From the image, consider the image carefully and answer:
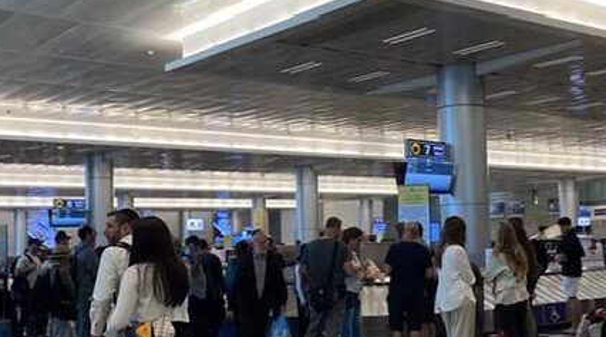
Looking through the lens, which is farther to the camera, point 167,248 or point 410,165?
point 410,165

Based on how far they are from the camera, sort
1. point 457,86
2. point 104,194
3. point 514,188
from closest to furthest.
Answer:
1. point 457,86
2. point 104,194
3. point 514,188

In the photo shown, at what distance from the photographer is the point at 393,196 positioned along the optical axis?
189 feet

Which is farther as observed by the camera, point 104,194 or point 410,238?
point 104,194

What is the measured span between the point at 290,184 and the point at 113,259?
4181 centimetres

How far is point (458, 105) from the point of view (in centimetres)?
1456

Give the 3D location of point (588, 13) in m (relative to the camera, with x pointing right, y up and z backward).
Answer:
(4.22, 2.31, -12.38)

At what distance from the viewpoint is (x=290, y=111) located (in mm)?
24432

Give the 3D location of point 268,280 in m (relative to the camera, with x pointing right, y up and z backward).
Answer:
(-0.41, -1.34, -10.31)

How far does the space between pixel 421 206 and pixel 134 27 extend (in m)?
5.55

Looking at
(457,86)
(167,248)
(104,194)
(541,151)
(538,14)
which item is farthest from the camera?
(541,151)

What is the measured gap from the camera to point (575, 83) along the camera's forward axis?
55.2 ft

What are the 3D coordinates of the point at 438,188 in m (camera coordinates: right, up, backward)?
(2.22, -0.32, -13.86)

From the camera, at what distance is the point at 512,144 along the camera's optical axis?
34.1 meters

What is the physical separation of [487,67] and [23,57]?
8.48 m

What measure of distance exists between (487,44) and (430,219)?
9.44 ft

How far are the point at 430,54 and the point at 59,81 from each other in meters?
8.89

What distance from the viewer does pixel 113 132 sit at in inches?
985

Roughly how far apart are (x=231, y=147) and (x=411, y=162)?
14.9 m

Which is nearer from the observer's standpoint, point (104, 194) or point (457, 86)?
point (457, 86)

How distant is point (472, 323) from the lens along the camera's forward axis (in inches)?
337

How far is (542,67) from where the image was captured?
1488cm

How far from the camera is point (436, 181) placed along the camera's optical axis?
1376cm
